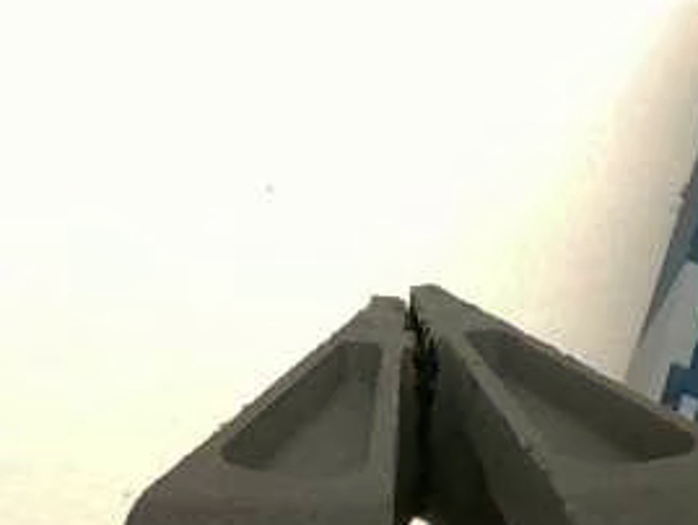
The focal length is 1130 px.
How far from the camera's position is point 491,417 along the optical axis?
100 millimetres

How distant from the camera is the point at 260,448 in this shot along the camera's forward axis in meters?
0.095

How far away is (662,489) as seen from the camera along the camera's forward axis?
86mm

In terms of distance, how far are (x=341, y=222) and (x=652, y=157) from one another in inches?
5.40

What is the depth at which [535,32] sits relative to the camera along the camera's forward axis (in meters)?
0.514

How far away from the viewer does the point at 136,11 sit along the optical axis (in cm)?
51.9

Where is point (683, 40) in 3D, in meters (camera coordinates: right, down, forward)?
(0.154, -0.103, 0.513)

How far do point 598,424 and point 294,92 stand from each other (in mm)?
412

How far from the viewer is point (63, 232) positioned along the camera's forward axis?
464mm

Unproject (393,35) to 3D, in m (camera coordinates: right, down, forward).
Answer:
(0.020, -0.105, 0.513)

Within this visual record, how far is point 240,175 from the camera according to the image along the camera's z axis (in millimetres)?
477

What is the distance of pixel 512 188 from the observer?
1.555ft

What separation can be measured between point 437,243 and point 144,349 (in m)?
0.124

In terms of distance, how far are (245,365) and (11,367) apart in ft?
0.295

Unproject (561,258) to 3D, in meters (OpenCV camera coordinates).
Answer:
(0.086, -0.002, 0.458)

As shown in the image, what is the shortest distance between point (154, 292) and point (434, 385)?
342mm

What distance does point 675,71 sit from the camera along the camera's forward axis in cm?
50.4

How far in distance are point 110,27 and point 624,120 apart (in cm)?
23.7
